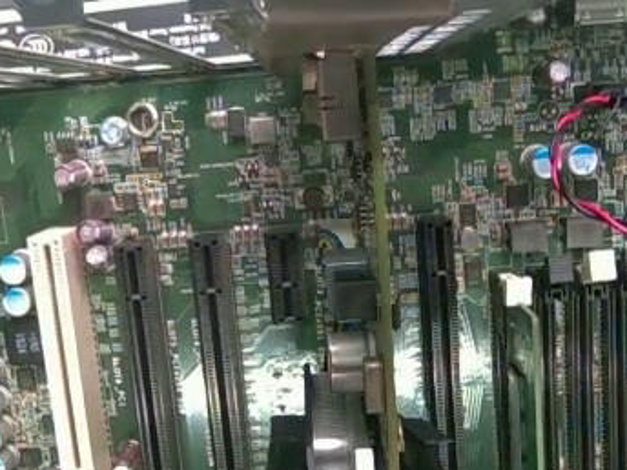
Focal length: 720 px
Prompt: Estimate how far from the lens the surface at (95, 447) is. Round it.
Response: 8 in

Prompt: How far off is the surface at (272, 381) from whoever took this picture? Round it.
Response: 8 in

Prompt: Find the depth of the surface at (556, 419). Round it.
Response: 8 in

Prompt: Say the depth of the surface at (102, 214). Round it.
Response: 8 in

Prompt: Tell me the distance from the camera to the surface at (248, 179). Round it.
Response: 8 in

